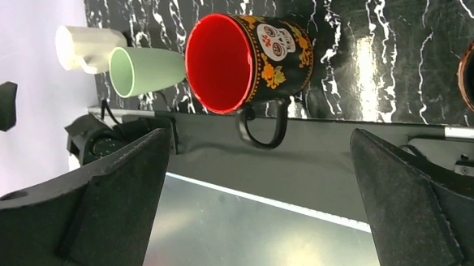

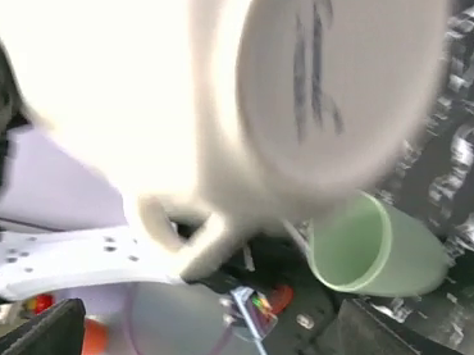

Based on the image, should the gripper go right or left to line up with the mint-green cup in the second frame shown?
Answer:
Right
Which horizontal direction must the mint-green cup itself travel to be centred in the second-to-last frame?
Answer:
Right
